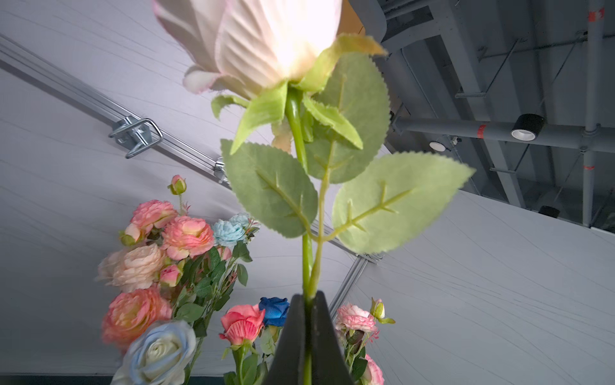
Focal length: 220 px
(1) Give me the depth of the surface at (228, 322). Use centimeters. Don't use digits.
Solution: thirty-four centimetres
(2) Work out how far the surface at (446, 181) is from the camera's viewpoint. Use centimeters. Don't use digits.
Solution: seven centimetres
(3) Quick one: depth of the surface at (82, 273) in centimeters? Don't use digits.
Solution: forty-seven centimetres
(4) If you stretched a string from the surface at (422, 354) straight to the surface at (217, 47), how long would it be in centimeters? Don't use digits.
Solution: eighty-four centimetres
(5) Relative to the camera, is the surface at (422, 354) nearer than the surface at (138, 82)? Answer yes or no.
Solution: no
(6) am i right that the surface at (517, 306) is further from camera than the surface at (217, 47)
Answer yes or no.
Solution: yes
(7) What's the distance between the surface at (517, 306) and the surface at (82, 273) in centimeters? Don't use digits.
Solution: one hundred two centimetres
